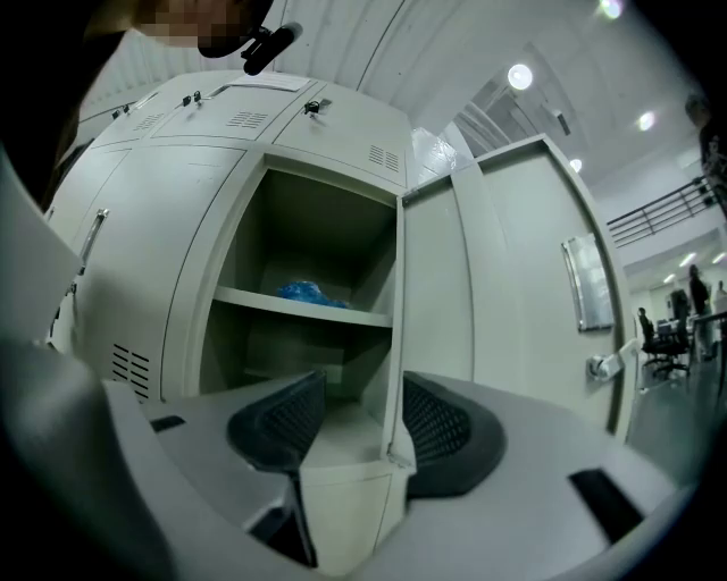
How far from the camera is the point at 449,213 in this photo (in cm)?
21.9

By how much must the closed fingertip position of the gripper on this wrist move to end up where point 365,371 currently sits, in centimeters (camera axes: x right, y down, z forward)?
(1.2, 15.1, 28.5)

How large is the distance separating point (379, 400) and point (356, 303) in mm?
316

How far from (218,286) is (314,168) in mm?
234

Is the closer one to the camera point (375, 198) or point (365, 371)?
point (375, 198)

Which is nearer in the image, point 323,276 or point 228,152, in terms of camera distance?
point 228,152

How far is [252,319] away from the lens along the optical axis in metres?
0.50

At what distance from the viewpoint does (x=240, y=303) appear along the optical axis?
8.09 inches

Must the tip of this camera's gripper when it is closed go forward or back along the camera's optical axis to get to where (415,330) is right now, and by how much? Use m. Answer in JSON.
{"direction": "forward", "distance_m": 0.112}

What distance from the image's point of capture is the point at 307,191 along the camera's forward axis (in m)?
0.31

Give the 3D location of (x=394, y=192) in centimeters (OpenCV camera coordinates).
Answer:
(5.8, -17.5, 28.6)

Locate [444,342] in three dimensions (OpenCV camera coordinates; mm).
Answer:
(95, 63, 184)

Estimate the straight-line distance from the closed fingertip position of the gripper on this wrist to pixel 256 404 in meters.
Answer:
0.07

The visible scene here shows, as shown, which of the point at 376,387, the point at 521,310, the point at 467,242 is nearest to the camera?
the point at 521,310

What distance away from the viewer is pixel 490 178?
17.8 centimetres

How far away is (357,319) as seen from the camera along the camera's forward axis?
0.27m

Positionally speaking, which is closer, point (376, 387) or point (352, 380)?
point (376, 387)

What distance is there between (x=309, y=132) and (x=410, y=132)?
326 millimetres

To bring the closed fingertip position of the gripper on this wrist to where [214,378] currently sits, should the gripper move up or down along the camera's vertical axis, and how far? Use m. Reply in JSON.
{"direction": "down", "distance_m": 0.106}

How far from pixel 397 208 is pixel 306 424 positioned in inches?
13.32

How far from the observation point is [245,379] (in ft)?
1.37

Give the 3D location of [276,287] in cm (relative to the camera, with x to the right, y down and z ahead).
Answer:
(-29.7, -0.1, 55.1)

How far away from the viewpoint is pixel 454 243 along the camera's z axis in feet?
0.67

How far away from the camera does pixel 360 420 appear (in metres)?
0.29

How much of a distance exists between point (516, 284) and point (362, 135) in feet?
1.32

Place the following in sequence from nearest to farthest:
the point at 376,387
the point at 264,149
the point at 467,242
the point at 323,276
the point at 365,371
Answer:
the point at 467,242 < the point at 264,149 < the point at 376,387 < the point at 365,371 < the point at 323,276

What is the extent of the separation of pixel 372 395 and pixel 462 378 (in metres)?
0.24
